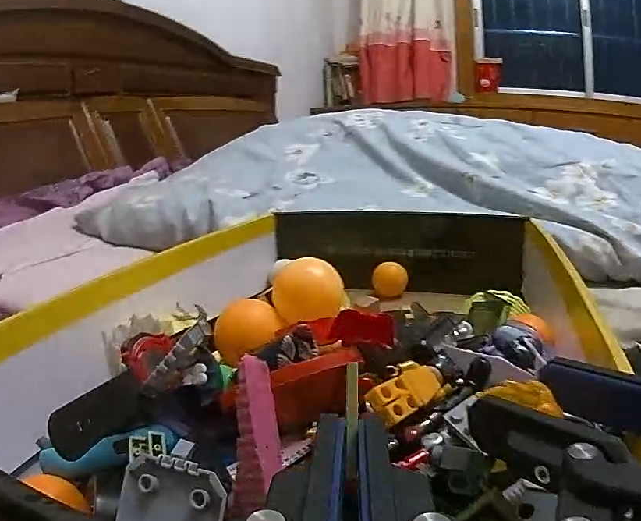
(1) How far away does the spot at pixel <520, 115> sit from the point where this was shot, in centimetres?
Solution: 233.6 cm or so.
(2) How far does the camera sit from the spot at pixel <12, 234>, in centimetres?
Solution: Looks like 68.5 cm.
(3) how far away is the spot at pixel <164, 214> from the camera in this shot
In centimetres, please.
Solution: Depth: 73.4 cm.
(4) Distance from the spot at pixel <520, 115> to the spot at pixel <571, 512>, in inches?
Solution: roughly 102.8 in
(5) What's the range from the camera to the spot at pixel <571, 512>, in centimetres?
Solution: The camera is 7.8 cm from the spot at pixel <571, 512>.
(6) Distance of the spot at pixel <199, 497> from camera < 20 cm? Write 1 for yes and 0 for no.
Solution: 1
